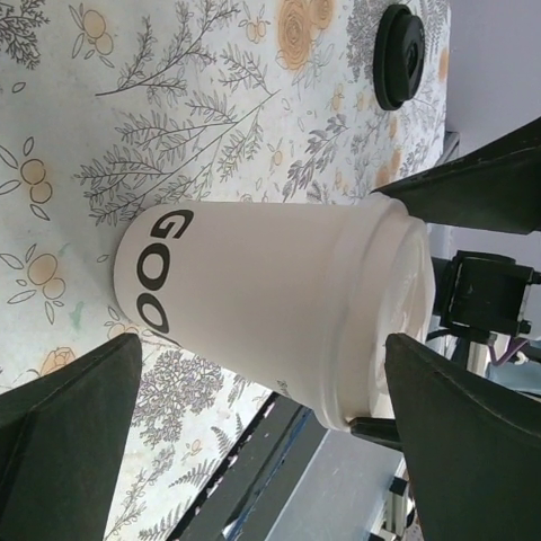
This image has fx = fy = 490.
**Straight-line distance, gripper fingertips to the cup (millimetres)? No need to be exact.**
around 21 millimeters

